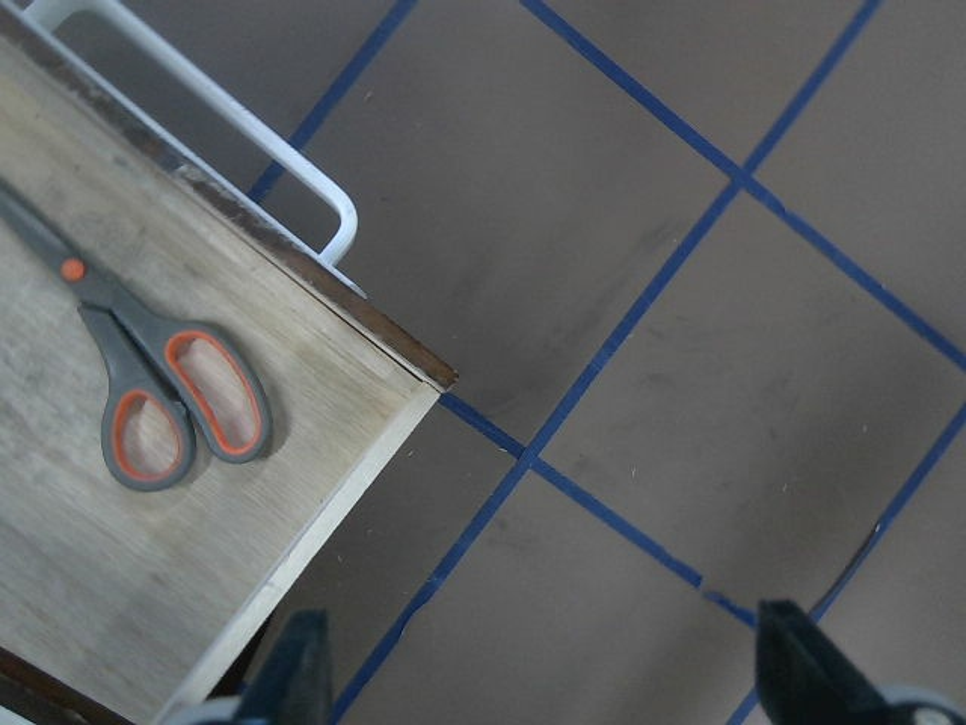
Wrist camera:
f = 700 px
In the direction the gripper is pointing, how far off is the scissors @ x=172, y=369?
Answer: 17.1 centimeters
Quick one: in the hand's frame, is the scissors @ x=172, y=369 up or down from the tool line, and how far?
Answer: 3.8 centimeters up
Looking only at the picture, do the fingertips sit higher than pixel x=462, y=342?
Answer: No
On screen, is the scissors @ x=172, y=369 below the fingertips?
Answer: No
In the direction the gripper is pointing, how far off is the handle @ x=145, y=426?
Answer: 17.5 centimeters
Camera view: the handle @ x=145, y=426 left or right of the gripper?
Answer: Left
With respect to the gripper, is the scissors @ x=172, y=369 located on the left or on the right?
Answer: Left
